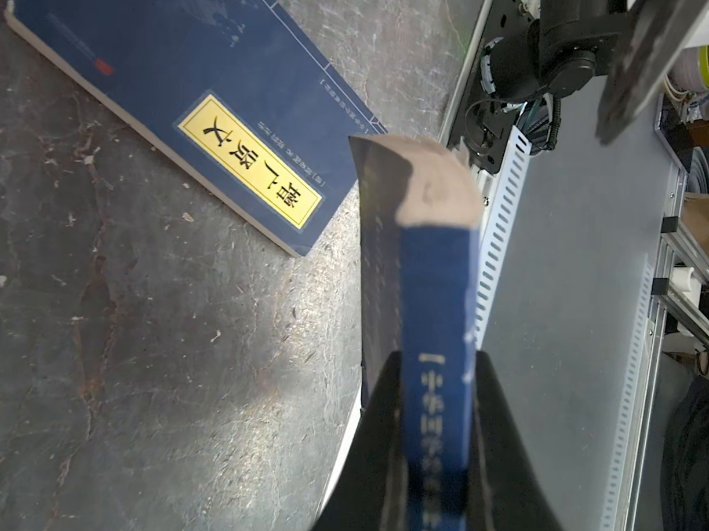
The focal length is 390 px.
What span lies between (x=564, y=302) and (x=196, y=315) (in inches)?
17.71

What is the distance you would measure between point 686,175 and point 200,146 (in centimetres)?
98.3

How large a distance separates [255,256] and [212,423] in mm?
113

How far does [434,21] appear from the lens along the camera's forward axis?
0.385m

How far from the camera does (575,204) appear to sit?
0.532m

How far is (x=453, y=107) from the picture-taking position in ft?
1.304

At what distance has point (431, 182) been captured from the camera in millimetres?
67

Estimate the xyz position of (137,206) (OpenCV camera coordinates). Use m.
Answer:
(-0.137, -0.036, 0.288)

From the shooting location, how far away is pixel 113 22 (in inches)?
10.32

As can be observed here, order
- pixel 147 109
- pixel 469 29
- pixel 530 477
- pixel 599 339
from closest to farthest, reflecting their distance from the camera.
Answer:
pixel 530 477, pixel 147 109, pixel 469 29, pixel 599 339

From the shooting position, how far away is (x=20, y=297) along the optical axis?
255mm

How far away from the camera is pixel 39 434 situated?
246 millimetres

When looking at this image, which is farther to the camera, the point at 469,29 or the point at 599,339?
the point at 599,339

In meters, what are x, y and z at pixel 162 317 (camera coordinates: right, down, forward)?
(-0.120, 0.032, 0.282)

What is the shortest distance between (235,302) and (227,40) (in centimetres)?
16.9

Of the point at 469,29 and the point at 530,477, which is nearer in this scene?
the point at 530,477

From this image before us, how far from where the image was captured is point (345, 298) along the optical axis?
1.134 feet

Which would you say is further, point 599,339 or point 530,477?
point 599,339

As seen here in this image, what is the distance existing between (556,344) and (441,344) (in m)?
0.503

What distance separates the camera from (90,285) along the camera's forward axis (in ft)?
0.884

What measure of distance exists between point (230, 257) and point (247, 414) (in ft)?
0.348

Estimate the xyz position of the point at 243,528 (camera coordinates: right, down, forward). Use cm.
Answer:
(-7.1, 16.7, 27.9)

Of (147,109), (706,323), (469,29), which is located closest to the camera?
(147,109)
